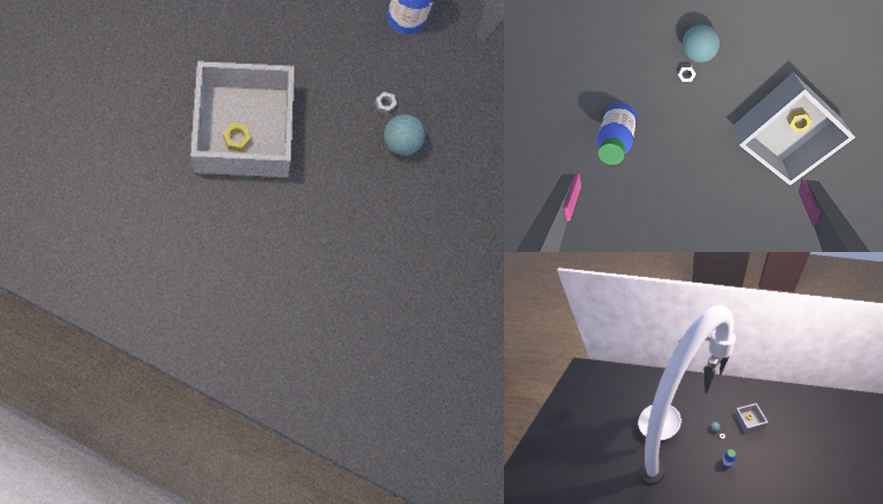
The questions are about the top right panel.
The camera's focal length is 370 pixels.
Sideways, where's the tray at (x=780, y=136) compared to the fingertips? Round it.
14 centimeters to the right

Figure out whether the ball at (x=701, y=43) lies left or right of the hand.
right

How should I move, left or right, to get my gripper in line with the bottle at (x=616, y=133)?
left

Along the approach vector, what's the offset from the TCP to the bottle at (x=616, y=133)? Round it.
24 centimeters

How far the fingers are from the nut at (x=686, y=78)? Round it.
32 centimeters

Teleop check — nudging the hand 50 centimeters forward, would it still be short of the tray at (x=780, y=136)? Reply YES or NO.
NO

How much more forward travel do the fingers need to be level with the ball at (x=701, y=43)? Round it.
27 centimeters

